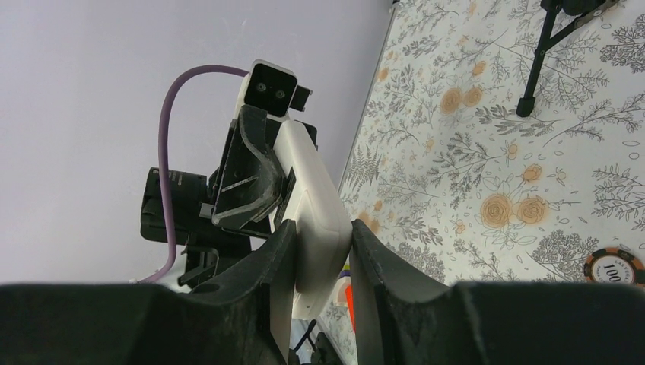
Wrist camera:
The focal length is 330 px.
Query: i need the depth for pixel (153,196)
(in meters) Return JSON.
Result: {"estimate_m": 0.296}
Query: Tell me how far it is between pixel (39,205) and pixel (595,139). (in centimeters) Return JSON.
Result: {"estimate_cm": 84.1}
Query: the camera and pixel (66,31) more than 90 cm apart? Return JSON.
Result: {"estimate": false}
